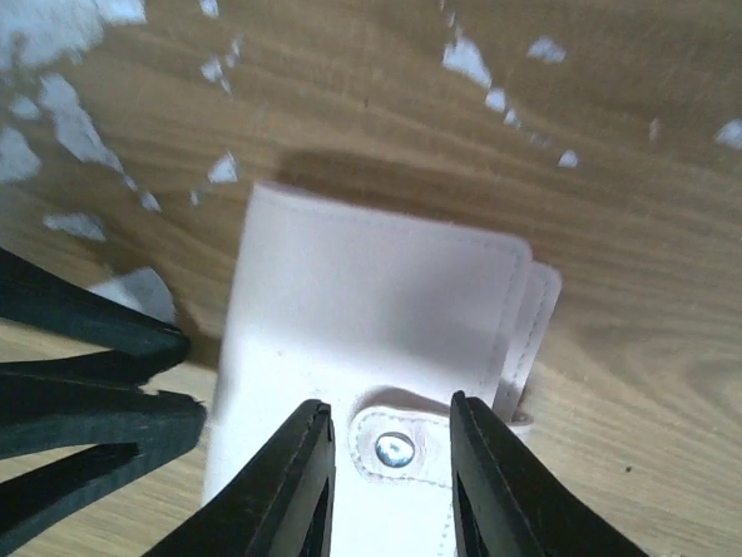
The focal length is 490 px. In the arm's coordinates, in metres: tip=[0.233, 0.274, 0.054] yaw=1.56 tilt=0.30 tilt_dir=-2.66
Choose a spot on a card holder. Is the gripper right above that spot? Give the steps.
Card holder: pixel (376, 312)
Where the gripper would land: (408, 370)
Error right in the image ~ -0.008 m
Error up in the image ~ 0.014 m
Image right, in the arm's axes = (cos(yaw), sin(yaw)) = (cos(1.56), sin(1.56)) = (0.011, 1.000)
Image up, in the arm's axes = (-sin(yaw), cos(yaw)) = (-1.000, 0.011)
Move = error right * image right + error up * image up = -0.008 * (0.011, 1.000) + 0.014 * (-1.000, 0.011) = (-0.014, -0.008) m
New position = tip + move = (0.233, 0.274) + (-0.014, -0.008) = (0.219, 0.266) m
Distance to move = sqrt((-0.014)**2 + (-0.008)**2) = 0.016 m
Lined up (within 0.02 m)? 0.016 < 0.02, so yes
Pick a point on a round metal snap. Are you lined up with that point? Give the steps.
Round metal snap: pixel (395, 449)
Where the gripper would land: (408, 370)
Error right in the image ~ -0.003 m
Error up in the image ~ -0.020 m
Image right, in the arm's axes = (cos(yaw), sin(yaw)) = (cos(1.56), sin(1.56)) = (0.011, 1.000)
Image up, in the arm's axes = (-sin(yaw), cos(yaw)) = (-1.000, 0.011)
Move = error right * image right + error up * image up = -0.003 * (0.011, 1.000) + (-0.020) * (-1.000, 0.011) = (0.020, -0.003) m
New position = tip + move = (0.233, 0.274) + (0.020, -0.003) = (0.253, 0.271) m
Distance to move = sqrt(0.020**2 + (-0.003)**2) = 0.02022 m
Lined up (within 0.02 m)? 0.02022 >= 0.02, so no
